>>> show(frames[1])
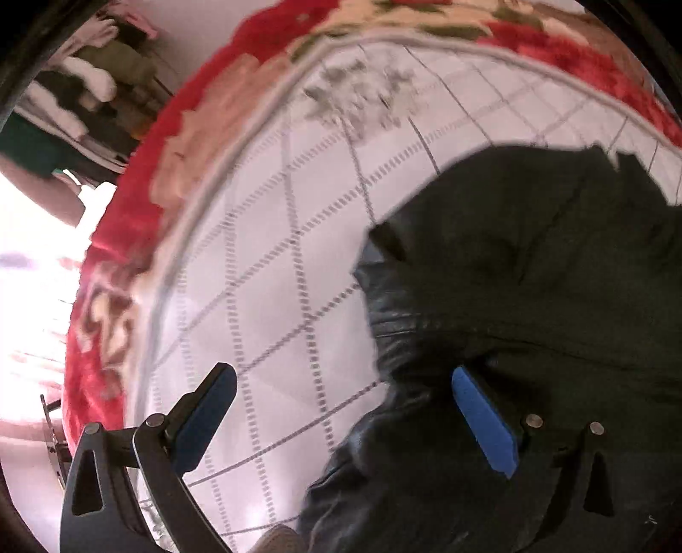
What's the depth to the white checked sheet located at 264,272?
0.179 meters
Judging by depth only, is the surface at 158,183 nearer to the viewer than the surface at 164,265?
no
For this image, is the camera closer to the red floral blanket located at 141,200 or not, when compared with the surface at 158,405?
no
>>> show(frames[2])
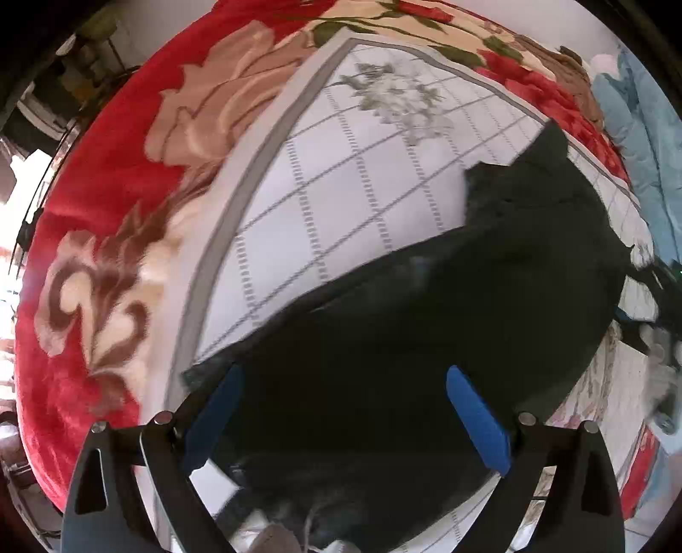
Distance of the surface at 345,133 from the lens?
0.220 meters
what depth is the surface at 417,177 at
0.218 meters
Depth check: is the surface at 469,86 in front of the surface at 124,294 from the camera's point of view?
no
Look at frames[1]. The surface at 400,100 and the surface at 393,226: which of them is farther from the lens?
the surface at 400,100
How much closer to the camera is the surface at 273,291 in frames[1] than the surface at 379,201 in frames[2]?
0.035 meters
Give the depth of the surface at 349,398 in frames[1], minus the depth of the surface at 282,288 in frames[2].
-0.045 meters
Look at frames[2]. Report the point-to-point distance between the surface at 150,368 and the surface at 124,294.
0.072 meters
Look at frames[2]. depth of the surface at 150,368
0.164 meters
